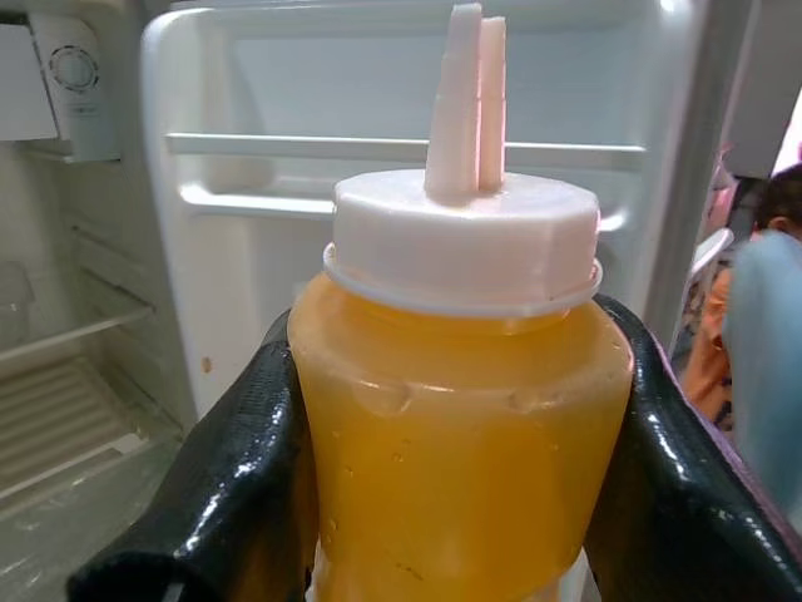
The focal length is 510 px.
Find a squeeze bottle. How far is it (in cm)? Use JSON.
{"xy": [466, 373], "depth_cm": 5.9}
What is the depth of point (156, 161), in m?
0.354
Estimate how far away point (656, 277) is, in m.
0.300
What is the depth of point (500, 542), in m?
0.065
